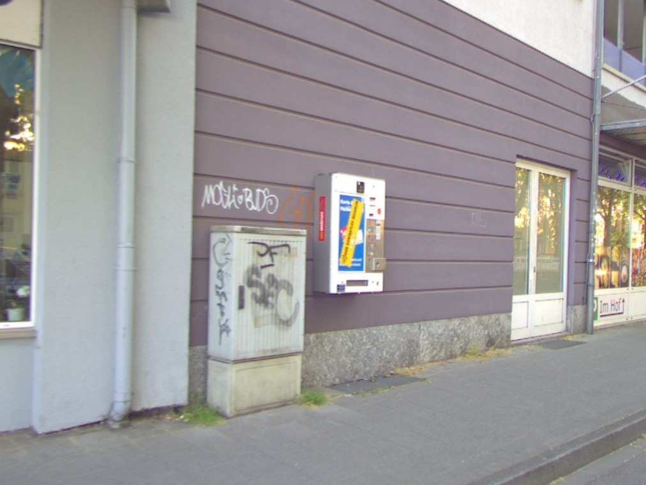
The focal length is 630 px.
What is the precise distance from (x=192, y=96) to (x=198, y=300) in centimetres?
147

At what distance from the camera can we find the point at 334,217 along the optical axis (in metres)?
5.58

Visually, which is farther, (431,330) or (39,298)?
(431,330)

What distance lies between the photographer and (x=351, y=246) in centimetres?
569

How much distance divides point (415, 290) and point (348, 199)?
167cm

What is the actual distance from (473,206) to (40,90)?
16.6 feet

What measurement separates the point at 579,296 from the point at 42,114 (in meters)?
8.29

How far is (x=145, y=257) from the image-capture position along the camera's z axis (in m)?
4.49

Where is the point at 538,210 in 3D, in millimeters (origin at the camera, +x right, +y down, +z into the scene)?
(3047, -436, 9081)

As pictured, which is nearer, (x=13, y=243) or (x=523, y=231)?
(x=13, y=243)

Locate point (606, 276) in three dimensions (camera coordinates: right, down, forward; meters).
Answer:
(4.82, 0.56, 10.92)

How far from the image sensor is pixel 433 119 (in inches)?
279

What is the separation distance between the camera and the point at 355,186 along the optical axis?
571 centimetres

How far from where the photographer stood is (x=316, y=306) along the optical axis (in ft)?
18.9

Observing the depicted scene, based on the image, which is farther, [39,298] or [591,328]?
[591,328]

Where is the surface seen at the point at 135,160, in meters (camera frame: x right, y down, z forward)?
(-1.28, -0.54, 4.31)

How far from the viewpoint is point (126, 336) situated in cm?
424

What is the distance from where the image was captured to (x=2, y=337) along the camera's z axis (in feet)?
13.3

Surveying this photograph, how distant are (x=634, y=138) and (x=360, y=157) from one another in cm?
739

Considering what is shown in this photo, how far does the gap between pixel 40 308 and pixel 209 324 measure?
1.24 metres

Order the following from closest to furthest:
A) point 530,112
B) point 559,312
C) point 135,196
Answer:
point 135,196 < point 530,112 < point 559,312

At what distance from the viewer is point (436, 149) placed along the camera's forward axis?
279 inches

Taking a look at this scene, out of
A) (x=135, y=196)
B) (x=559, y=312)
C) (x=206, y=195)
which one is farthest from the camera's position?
(x=559, y=312)
